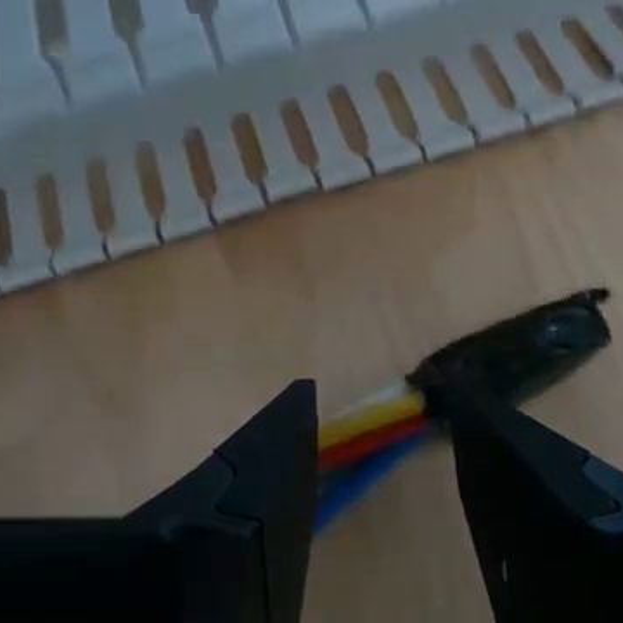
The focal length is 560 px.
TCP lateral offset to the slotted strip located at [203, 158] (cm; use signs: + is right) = -4.4
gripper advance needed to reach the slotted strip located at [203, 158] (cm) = 6.0
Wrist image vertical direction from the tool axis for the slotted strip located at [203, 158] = up
